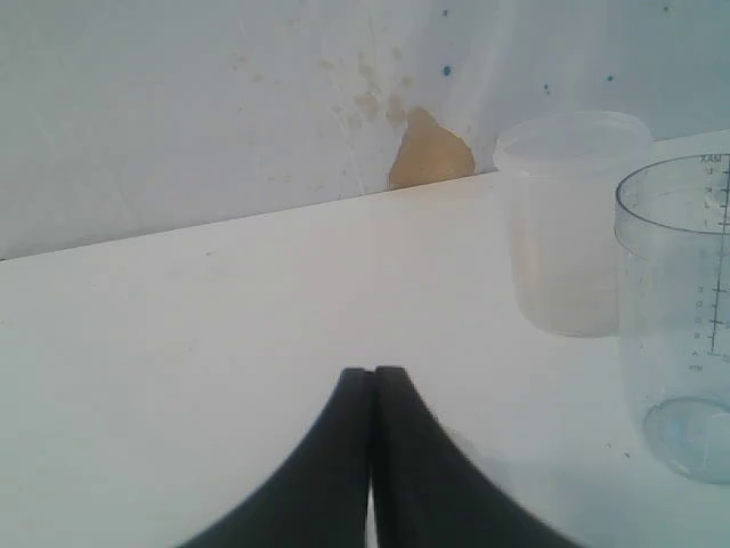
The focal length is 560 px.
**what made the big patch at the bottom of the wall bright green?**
The big patch at the bottom of the wall is brown, not bright green.

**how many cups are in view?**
There are two cups in view.

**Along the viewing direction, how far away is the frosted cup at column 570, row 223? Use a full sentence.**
Relative to the camera, the frosted cup at column 570, row 223 sits at a depth of 14.2 inches.

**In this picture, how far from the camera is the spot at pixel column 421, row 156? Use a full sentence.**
From the viewpoint of this photo, the spot at pixel column 421, row 156 is 26.7 inches away.

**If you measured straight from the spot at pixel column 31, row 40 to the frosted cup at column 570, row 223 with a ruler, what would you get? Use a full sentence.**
A string stretched from the spot at pixel column 31, row 40 to the frosted cup at column 570, row 223 would measure 22.3 inches.

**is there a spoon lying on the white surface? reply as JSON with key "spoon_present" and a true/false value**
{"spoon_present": false}

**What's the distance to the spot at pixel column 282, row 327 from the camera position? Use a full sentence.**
Measured from the camera, the spot at pixel column 282, row 327 is 19.1 inches away.

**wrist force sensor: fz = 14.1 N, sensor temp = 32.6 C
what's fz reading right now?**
14.1 N

